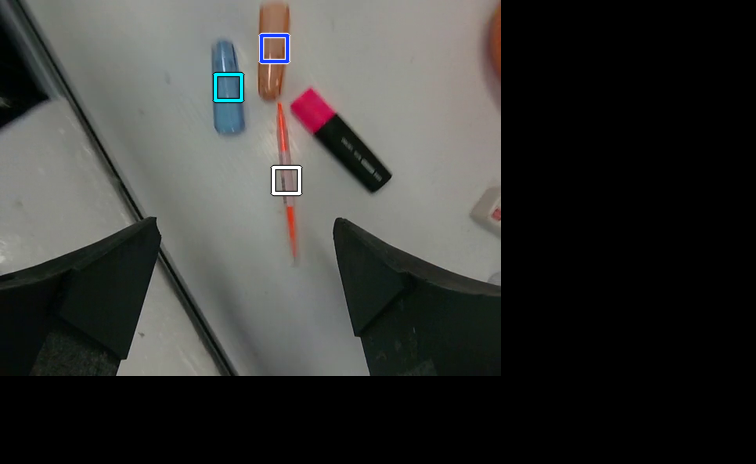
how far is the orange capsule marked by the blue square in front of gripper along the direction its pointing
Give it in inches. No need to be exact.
7

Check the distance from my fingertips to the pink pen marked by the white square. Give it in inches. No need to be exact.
5

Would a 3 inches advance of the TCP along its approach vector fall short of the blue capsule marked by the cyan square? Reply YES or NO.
YES

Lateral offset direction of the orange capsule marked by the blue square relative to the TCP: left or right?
right

